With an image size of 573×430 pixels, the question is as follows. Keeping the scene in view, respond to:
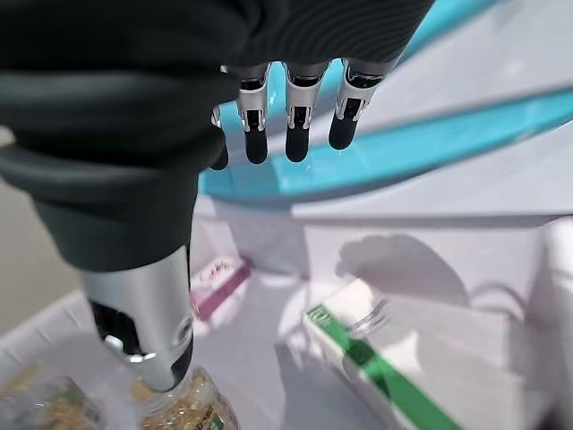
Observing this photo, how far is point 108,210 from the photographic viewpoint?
0.054 meters

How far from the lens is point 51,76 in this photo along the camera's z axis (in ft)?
0.133

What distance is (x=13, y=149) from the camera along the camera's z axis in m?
0.048

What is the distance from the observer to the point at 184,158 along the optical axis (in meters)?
0.056

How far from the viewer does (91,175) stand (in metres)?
0.049

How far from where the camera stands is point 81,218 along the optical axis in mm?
54

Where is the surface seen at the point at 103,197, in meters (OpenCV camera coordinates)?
(-0.033, -0.003, 0.051)

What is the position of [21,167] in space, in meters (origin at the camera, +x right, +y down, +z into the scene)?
(-0.045, -0.009, 0.048)

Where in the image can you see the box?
(393,377)

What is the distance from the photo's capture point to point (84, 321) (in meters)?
0.337

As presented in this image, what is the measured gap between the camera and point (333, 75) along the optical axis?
20.0 cm
